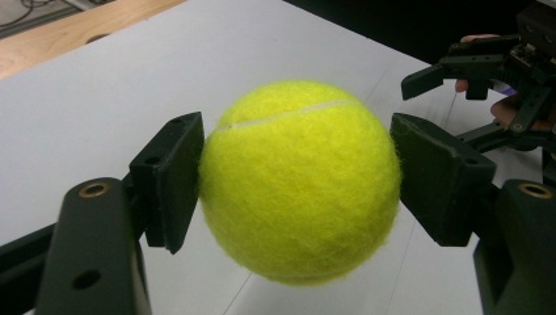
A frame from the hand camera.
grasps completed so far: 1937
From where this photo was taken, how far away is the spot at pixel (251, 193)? 7.8 cm
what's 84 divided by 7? it's 12
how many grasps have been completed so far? 1937 grasps
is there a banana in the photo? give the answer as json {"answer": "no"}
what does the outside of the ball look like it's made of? it looks like it's covered in fuzzy felt.
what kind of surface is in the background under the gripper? a plain white tabletop
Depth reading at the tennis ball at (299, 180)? 7.5 cm
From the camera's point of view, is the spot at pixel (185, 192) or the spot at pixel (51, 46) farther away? the spot at pixel (51, 46)
